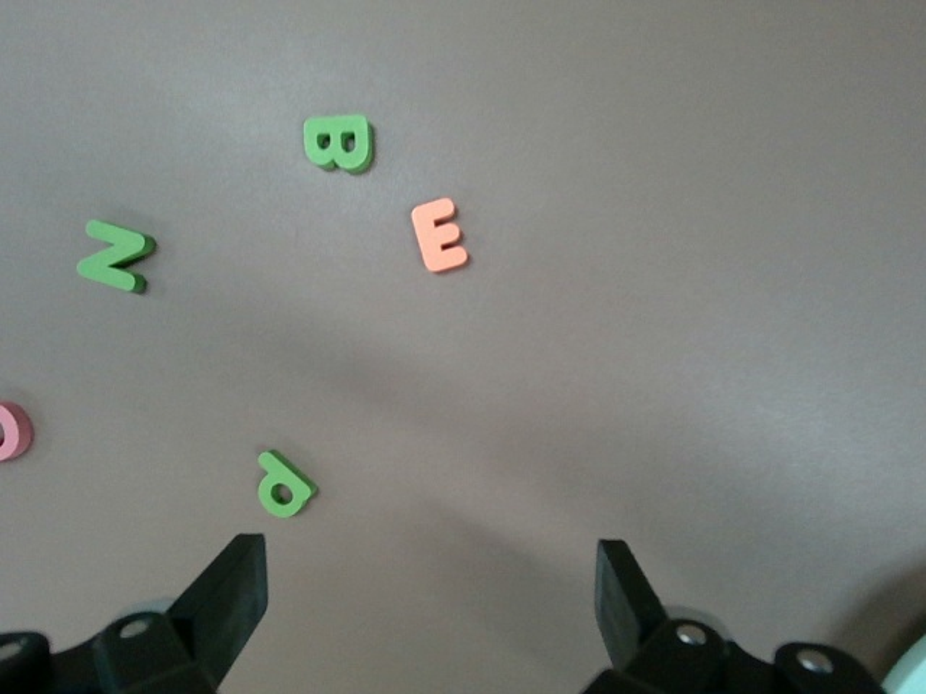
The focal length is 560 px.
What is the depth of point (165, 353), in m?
0.29
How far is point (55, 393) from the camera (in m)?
0.29
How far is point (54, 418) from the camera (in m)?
0.29
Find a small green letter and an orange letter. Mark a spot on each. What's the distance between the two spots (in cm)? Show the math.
Small green letter: at (339, 140), depth ≈ 26.4 cm
Orange letter: at (436, 239), depth ≈ 26.4 cm
Gap in the image plane ≈ 6.5 cm
Depth gap = 26.4 - 26.4 = 0.0 cm
Straight-line distance = √(gap in the image plane² + depth gap²) = √(6.5² + 0.0²) = 6.5 cm
